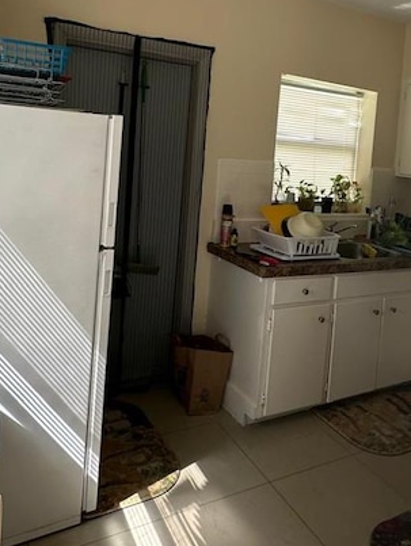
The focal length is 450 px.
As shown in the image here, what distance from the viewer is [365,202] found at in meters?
3.40

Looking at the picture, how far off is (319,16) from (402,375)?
2426 mm

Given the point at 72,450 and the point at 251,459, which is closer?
the point at 72,450

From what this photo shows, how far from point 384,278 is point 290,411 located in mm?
929

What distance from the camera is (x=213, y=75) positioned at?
8.42 ft

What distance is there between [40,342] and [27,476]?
19.2 inches

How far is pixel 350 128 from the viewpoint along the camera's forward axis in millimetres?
3286

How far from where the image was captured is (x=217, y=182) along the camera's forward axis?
279 centimetres

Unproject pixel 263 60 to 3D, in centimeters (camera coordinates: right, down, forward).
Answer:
(38, -138, 268)

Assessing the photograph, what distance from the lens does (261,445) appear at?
8.39ft

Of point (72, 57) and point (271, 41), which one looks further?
point (271, 41)

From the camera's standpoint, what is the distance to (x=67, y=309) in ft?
5.53

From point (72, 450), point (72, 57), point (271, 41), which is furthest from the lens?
point (271, 41)

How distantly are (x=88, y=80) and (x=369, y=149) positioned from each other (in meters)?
2.12

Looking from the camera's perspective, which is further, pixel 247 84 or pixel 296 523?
pixel 247 84

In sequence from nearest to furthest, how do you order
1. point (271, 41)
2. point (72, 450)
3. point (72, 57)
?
1. point (72, 450)
2. point (72, 57)
3. point (271, 41)

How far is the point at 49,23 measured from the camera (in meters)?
2.07

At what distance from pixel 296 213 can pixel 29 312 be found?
165 cm

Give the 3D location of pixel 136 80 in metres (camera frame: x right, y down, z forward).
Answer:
(-0.39, -1.09, 2.38)

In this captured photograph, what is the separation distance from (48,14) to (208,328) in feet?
6.69

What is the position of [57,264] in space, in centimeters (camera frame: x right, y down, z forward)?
(-51, -5, 162)

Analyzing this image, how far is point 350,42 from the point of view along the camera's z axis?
2924mm

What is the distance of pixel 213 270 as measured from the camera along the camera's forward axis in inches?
114
